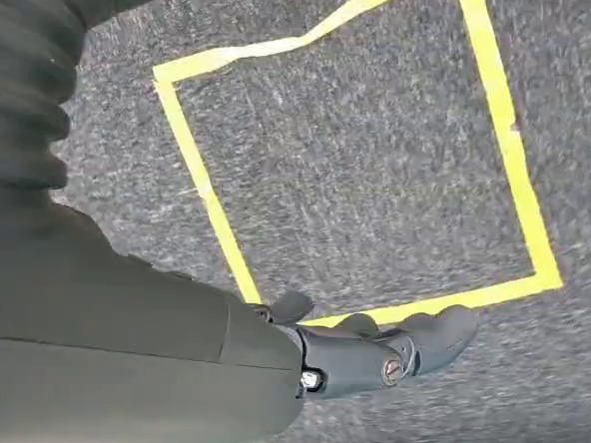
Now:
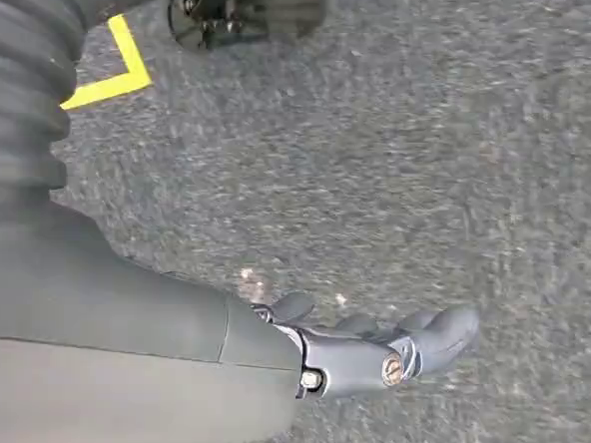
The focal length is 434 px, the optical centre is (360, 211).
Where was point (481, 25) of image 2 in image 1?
out of view
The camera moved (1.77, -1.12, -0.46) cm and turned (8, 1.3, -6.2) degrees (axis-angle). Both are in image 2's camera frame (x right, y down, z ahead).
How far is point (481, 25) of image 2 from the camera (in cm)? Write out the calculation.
Same point in image 1: out of view, so can't triangulate
Depth by eye ≈ 68.3 cm
